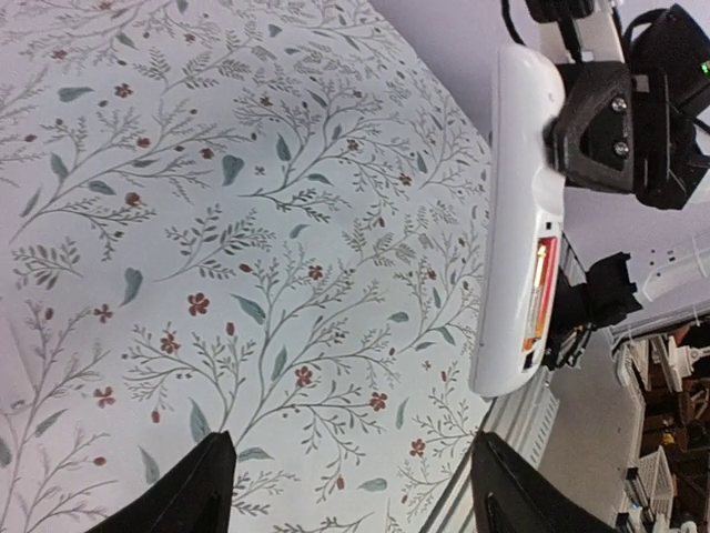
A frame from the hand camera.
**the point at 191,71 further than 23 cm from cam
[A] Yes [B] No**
A

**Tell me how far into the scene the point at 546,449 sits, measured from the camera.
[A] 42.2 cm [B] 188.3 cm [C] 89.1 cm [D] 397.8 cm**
A

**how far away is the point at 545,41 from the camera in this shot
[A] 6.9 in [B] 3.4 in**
A

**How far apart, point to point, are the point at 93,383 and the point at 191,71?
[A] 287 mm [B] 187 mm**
A

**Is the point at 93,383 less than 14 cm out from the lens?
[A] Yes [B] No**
B

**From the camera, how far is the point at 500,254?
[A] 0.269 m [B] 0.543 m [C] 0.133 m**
C

